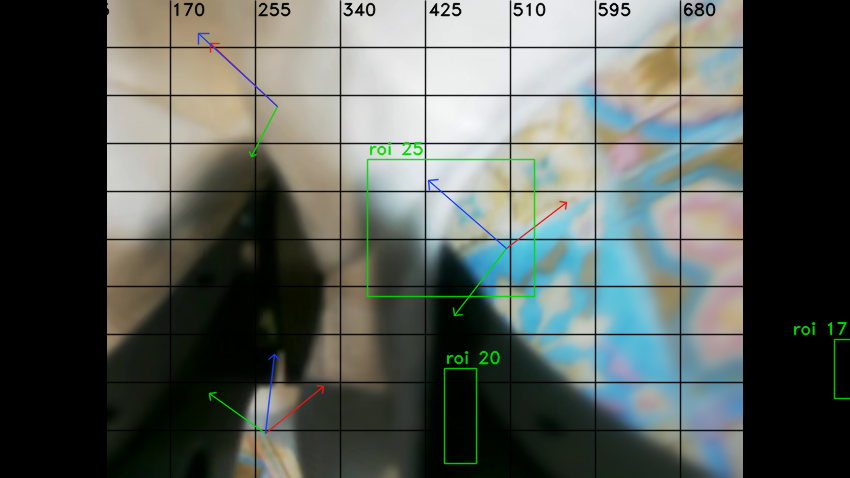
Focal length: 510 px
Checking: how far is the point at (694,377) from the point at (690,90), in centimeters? About 10.7cm
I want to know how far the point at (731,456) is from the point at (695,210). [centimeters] About 9.8cm
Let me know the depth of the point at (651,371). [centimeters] About 21.6cm
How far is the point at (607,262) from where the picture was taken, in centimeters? About 20.8cm
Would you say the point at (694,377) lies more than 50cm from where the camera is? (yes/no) No
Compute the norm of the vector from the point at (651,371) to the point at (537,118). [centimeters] About 10.6cm
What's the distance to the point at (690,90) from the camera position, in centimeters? About 20.2cm
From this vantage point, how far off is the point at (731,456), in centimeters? About 22.6cm
